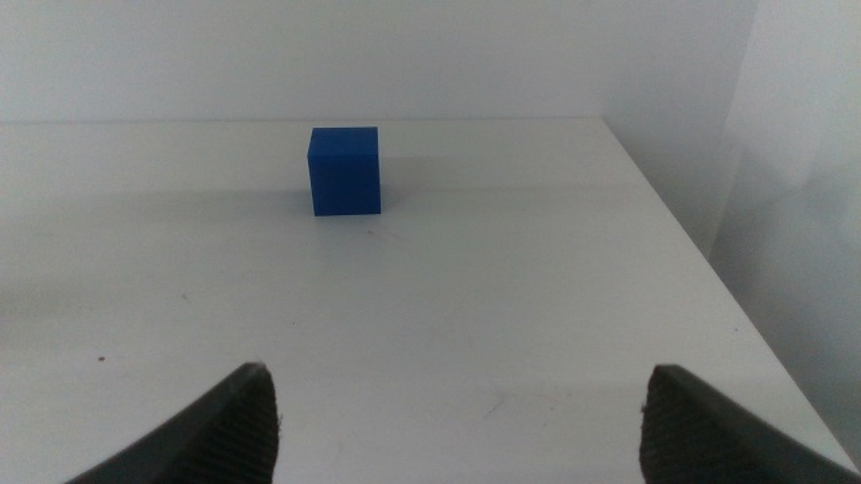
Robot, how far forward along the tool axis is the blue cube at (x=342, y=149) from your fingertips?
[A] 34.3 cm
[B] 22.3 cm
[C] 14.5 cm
[A] 34.3 cm
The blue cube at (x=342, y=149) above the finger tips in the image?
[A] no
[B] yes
[B] yes
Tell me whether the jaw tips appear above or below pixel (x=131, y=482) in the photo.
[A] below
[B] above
[B] above
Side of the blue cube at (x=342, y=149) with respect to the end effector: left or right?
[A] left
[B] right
[A] left
